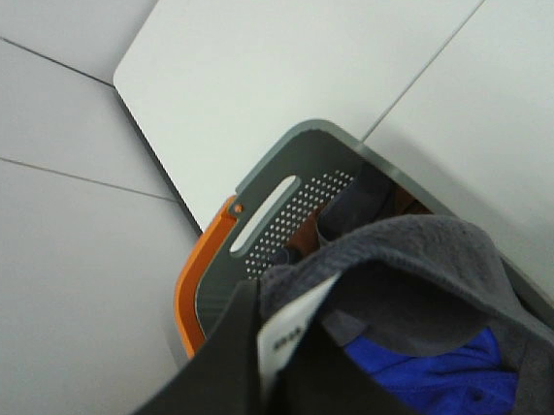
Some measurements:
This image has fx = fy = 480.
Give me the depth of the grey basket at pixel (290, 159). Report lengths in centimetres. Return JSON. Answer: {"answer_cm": 46.6}
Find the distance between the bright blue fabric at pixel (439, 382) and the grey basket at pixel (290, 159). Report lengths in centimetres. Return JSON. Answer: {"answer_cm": 24.2}
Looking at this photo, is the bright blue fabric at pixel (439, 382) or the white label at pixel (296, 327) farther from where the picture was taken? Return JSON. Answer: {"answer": "bright blue fabric"}
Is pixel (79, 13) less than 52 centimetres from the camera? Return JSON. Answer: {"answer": false}
